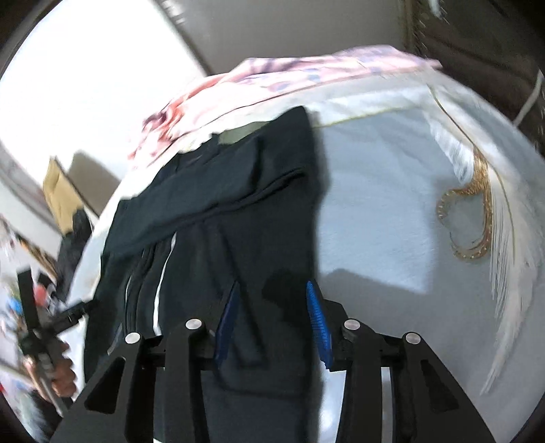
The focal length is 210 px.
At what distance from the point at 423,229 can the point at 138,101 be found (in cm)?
97.6

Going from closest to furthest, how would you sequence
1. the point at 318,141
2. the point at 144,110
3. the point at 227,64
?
the point at 318,141 < the point at 227,64 < the point at 144,110

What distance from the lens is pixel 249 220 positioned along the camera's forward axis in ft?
0.605

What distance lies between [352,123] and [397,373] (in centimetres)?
25.9

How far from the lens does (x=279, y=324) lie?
127 mm

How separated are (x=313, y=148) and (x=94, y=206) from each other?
1.561m

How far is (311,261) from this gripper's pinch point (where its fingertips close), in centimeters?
3.4

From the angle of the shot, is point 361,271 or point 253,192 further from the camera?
point 253,192

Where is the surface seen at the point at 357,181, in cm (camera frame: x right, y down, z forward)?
(7.4, -4.6, 17.2)

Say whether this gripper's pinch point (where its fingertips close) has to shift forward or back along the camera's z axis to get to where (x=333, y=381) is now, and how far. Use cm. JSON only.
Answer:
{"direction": "back", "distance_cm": 3.5}

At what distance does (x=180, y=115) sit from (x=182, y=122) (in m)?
0.061

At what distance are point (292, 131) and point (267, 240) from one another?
0.141 meters

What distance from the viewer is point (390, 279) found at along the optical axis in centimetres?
11.7

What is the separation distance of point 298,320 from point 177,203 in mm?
200

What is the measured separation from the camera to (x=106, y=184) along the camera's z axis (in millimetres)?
953

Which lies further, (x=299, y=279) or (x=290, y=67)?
(x=290, y=67)

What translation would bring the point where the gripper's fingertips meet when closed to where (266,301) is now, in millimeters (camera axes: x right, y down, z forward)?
(-6, 10, 10)

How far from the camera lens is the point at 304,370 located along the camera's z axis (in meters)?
0.103

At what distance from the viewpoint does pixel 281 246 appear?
0.159 meters

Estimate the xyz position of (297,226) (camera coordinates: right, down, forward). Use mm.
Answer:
(18, -5, 164)

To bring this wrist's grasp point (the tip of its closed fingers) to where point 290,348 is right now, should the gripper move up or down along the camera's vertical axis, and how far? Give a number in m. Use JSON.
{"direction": "down", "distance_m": 0.034}

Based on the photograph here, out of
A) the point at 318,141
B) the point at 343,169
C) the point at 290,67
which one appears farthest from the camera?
the point at 290,67

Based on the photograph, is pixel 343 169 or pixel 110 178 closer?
pixel 343 169

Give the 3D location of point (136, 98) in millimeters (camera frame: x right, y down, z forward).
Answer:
(-563, -547, 589)

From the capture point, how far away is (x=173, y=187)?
281 millimetres

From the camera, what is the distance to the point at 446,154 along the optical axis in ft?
0.470

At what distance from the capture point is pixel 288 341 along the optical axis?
0.384 feet
